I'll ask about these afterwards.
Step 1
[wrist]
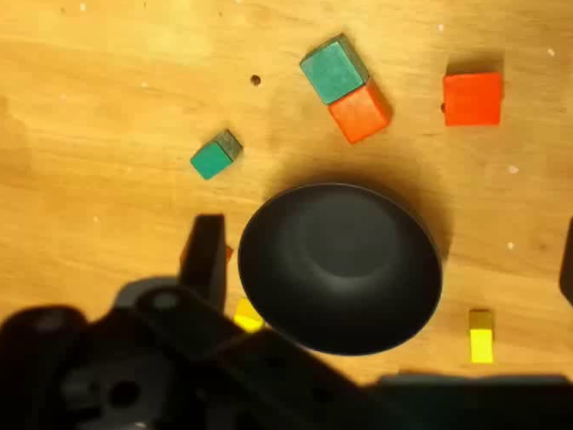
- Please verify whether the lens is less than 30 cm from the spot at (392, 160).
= nope
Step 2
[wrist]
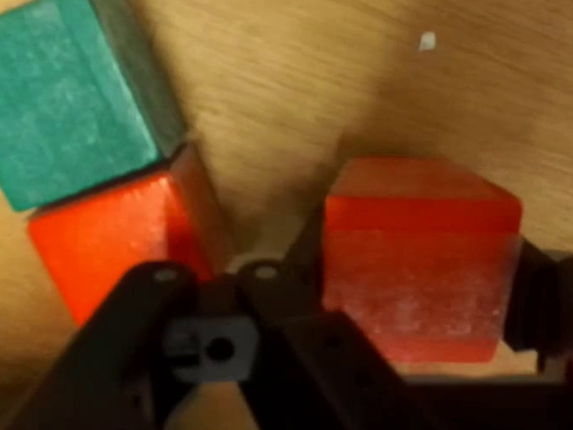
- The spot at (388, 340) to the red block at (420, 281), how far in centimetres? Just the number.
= 1.6
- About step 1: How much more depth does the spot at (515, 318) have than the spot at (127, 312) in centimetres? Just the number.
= 46.7
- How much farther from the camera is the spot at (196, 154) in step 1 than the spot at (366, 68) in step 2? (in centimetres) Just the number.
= 38.8
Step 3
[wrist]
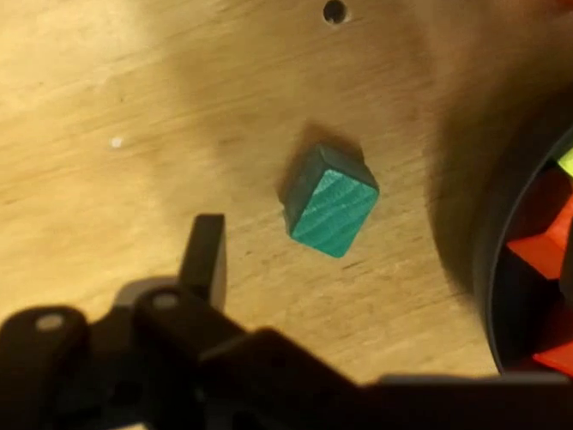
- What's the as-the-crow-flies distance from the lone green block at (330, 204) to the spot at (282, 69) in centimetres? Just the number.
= 5.9
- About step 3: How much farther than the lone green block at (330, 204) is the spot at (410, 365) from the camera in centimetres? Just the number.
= 7.3
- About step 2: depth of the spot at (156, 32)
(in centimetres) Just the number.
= 15.3
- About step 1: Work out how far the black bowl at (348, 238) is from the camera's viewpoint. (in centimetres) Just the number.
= 58.1
